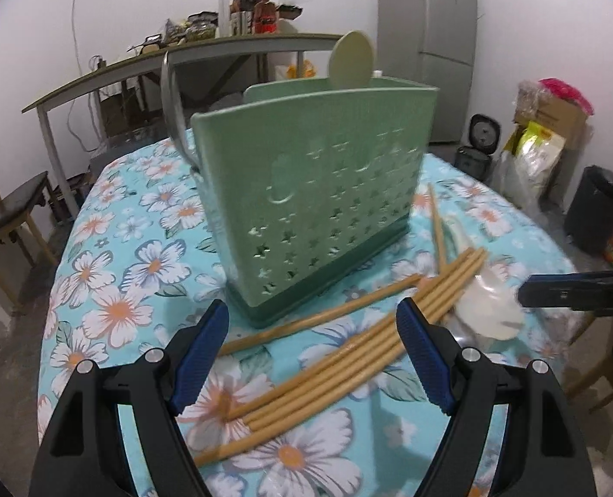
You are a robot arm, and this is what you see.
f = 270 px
How much is the distance from the spot at pixel x=117, y=131 to the spot at pixel x=371, y=392?
(1) 2481 millimeters
(2) 1691 millimeters
Answer: 2
How much is the distance from the spot at pixel x=230, y=247 to the spot at pixel x=131, y=226?
(1) 24 millimeters
(2) 49 millimeters
(3) 100 millimeters
(4) 204 millimeters
Answer: 4
How much is the distance from the spot at pixel x=307, y=234 to the spot at pixel x=165, y=274?
(1) 78 millimeters
(2) 231 millimeters
(3) 134 millimeters
Answer: 3
Looking at this photo, what's the depth of the spot at pixel x=371, y=392?
(1) 221 millimeters
(2) 359 millimeters
(3) 137 millimeters
Answer: 3
Measure how much further back the spot at pixel x=131, y=226 is relative to the spot at pixel x=307, y=234.
(1) 148 millimeters
(2) 95 millimeters
Answer: 2
Tell me how far into the scene the spot at pixel x=165, y=274 sits, measured from the camera.
(1) 206 millimeters
(2) 368 millimeters
Answer: 1
Which is closer: the spot at pixel x=487, y=52, the spot at pixel x=117, y=131?
(1) the spot at pixel x=117, y=131
(2) the spot at pixel x=487, y=52
Answer: 1
What's the depth of the spot at pixel x=230, y=247 in this frame?
(1) 258 millimeters
(2) 132 millimeters
Answer: 2
